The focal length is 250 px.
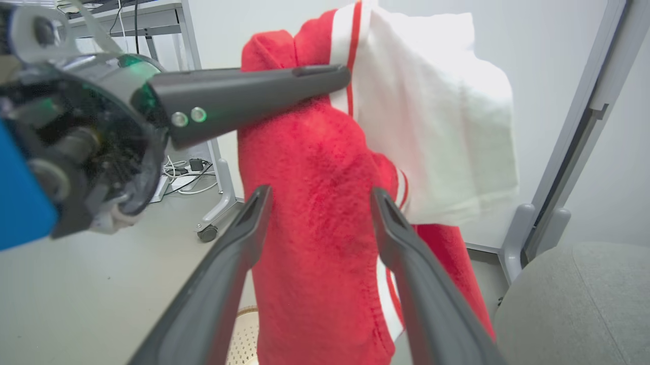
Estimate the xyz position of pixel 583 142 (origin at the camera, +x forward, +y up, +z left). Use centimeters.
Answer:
(52.2, 8.4, -58.0)

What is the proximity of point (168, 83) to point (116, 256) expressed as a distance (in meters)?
1.058

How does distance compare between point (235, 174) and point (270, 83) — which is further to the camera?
point (235, 174)

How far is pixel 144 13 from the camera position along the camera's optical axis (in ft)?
2.801

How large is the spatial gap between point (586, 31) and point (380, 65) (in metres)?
0.633

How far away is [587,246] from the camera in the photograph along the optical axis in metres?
0.365

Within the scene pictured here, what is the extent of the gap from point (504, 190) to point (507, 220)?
0.712 m

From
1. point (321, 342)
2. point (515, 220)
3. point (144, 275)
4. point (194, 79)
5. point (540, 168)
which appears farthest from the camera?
point (144, 275)

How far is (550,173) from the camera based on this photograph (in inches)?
22.58

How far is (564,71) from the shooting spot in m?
0.478

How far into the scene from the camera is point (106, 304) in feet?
2.201

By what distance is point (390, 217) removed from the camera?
0.276ft

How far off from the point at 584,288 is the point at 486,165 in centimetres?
37.3

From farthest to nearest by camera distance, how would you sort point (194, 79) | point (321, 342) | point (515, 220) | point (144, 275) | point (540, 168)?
point (144, 275) > point (515, 220) > point (540, 168) > point (321, 342) > point (194, 79)

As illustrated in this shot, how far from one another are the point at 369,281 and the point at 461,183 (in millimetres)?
59

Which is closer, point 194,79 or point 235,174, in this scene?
point 194,79

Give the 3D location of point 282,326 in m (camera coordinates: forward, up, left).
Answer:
(0.107, -0.064, 0.017)

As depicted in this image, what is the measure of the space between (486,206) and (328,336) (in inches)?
3.54

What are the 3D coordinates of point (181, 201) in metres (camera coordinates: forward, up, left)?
(1.133, -0.094, 0.648)

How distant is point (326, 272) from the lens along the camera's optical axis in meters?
0.101

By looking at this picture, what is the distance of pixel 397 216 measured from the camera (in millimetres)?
85

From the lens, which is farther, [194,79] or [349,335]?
[349,335]

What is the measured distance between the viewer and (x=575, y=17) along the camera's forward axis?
0.434 m
